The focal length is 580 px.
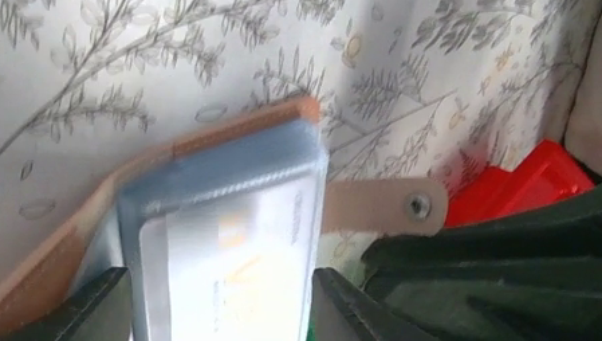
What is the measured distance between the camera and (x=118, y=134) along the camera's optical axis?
143mm

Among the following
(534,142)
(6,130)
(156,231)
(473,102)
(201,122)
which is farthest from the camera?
(534,142)

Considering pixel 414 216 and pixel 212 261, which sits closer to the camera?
pixel 212 261

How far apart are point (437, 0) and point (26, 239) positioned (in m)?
0.18

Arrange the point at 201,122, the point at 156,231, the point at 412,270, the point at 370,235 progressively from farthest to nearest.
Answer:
the point at 370,235
the point at 412,270
the point at 201,122
the point at 156,231

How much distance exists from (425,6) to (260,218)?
4.64 inches

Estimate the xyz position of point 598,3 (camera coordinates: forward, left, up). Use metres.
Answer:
(0.377, -0.178, 0.101)

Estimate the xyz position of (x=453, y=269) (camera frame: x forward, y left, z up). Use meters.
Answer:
(0.201, -0.051, -0.034)

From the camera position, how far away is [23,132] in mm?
123

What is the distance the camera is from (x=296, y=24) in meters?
0.18

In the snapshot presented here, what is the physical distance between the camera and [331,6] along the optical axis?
0.612ft

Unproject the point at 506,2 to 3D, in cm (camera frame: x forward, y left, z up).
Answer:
(28.1, -9.3, 7.7)

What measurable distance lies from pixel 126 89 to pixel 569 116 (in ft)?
1.25

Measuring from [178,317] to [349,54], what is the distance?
106mm

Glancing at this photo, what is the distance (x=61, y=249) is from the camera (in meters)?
0.14

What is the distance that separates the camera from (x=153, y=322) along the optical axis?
0.516ft

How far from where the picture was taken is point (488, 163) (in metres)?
0.36

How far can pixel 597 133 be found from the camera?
406 mm

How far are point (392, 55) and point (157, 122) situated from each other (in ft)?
0.35

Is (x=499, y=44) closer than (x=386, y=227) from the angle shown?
No

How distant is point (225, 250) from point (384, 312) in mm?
60

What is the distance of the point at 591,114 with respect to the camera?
0.41 meters
